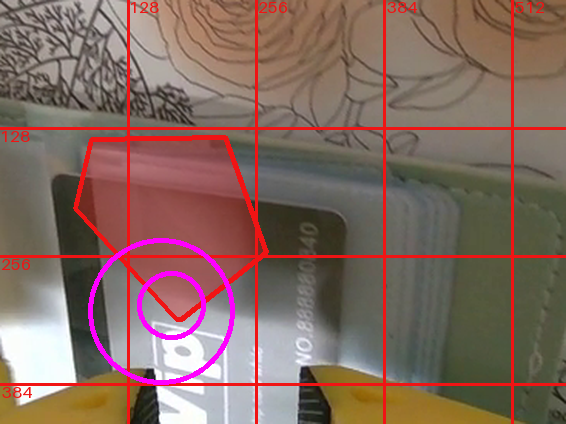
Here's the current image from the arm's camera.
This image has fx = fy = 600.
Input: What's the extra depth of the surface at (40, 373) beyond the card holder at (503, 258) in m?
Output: 0.050
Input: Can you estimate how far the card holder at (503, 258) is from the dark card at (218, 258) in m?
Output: 0.045
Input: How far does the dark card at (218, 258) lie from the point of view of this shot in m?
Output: 0.105
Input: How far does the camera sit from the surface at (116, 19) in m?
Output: 0.105
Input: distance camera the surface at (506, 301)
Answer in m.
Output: 0.095
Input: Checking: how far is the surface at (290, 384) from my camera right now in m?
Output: 0.110
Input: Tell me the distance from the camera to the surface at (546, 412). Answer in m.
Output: 0.103
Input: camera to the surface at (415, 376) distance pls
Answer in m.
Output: 0.101
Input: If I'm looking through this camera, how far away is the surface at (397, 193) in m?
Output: 0.094
